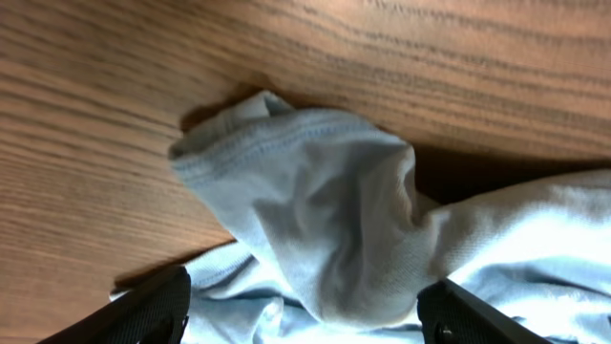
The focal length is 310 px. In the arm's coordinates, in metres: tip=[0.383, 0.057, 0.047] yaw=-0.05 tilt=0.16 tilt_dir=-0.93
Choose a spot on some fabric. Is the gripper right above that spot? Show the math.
Fabric: pixel (298, 173)
Spot straight below the gripper: (295, 205)
Error right in the image ≈ 0.001 m
Error up in the image ≈ 0.013 m
Image right, in the arm's axes = (cos(yaw), sin(yaw)) = (cos(-0.05), sin(-0.05)) = (0.999, -0.050)
Image up, in the arm's axes = (-sin(yaw), cos(yaw)) = (0.050, 0.999)
Move = error right · image right + error up · image up = 0.001 · (0.999, -0.050) + 0.013 · (0.050, 0.999) = (0.002, 0.013) m
Goal = tip + move = (0.383, 0.057) + (0.002, 0.013) = (0.385, 0.070) m
Length of the move = √(0.002² + 0.013²) = 0.013 m
Lined up (within 0.02 m)? 0.013 < 0.02, so yes
